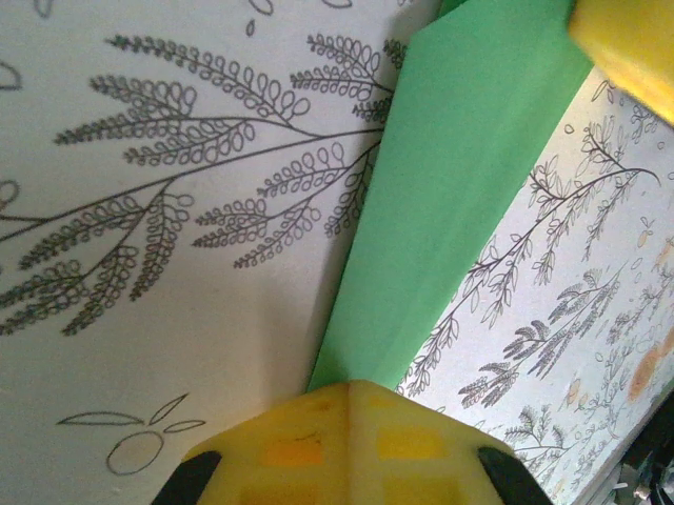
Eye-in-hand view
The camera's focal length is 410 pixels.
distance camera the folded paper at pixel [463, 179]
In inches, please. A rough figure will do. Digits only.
4

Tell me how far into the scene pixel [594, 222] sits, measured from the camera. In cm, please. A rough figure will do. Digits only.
15

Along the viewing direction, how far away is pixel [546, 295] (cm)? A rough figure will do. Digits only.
14

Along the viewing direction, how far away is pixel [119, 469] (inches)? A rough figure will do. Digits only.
3

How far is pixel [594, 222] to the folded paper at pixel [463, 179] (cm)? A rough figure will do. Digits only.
9

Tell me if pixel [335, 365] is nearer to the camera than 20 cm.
Yes

